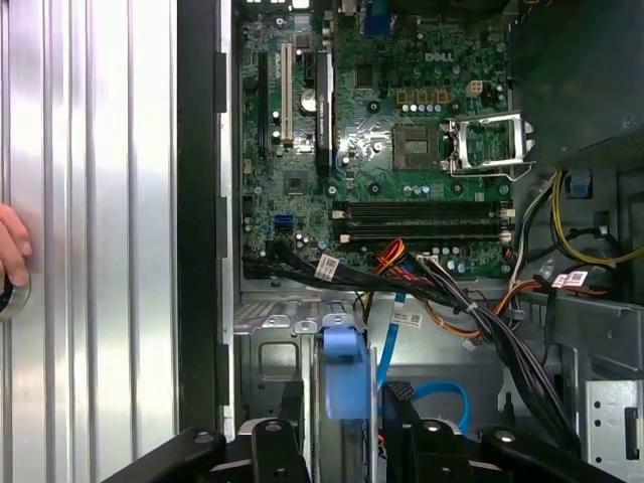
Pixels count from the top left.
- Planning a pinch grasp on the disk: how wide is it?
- 2.3 cm.
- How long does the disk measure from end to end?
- 4.7 cm.
